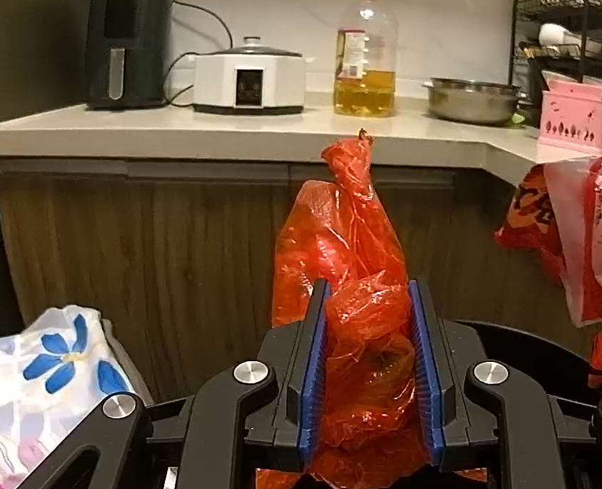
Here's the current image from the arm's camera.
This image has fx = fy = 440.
Quick check: how far is the dish rack near (588, 15) from the black bin near (518, 344)? Use a full sentence.

The direct distance between the dish rack near (588, 15) and the black bin near (518, 344) works out to 961 mm.

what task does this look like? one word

Tidying

Could you check if the cooker near (248, 84) is closer to the camera than 1600 mm? Return a boolean.

True

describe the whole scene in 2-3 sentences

A two-jaw gripper is in a kitchen, with a crumpled red-orange plastic bag between its jaws. Behind it, a light countertop over dark wood cabinets holds a black appliance, a white cooker, a bottle of yellow liquid, a metal bowl and a pink basket. A white cloth with blue flowers is at lower left, and more red plastic hangs at the right.

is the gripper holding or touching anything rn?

Yes, it's holding a crumpled red-orange plastic bag between its jaws.

Tell me the depth offset from the crumpled orange plastic bag near (353, 258) to the dish rack near (588, 15). Use a full sentence.

The dish rack near (588, 15) is farther from the camera than the crumpled orange plastic bag near (353, 258) by 654 mm.

Estimate the distance from the camera to the oil bottle near (365, 51). Use a full sentence.

The photo places the oil bottle near (365, 51) at a depth of 956 mm.

